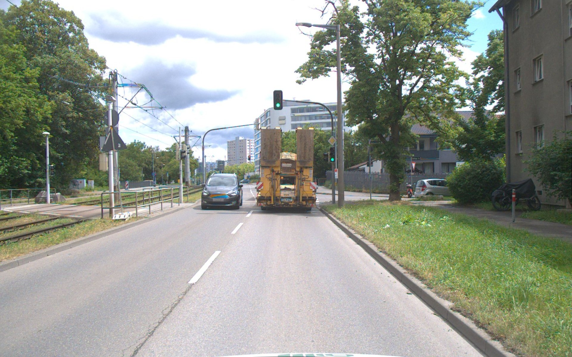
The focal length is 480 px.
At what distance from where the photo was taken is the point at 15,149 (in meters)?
37.0

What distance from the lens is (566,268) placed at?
21.8ft

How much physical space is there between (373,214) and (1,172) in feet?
101

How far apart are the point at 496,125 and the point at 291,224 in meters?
22.4

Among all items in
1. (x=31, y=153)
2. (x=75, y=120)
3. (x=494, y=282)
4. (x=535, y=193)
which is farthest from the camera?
(x=75, y=120)

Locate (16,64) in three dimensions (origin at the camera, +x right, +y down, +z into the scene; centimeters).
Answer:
(-2167, -839, 3806)

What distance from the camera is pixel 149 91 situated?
106 ft

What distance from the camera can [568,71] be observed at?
706 inches

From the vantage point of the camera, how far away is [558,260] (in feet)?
22.8

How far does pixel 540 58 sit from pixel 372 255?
1528 centimetres

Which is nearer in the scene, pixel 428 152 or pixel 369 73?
pixel 369 73

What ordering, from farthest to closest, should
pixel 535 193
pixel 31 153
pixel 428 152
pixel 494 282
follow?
1. pixel 428 152
2. pixel 31 153
3. pixel 535 193
4. pixel 494 282

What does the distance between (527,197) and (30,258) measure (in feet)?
57.6

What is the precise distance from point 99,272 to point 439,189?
31170mm

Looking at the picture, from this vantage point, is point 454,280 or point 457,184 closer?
point 454,280

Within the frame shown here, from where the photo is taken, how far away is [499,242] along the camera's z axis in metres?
8.73

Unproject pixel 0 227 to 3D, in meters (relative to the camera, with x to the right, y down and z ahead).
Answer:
(-9.74, 1.67, 16.17)

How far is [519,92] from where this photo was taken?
22.2 meters

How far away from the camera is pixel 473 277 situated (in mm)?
6204

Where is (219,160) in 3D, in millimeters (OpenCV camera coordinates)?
(-10955, -2203, 73492)

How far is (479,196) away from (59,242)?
18.3 m

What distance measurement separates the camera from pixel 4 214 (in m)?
21.3

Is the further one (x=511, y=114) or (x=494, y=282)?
(x=511, y=114)
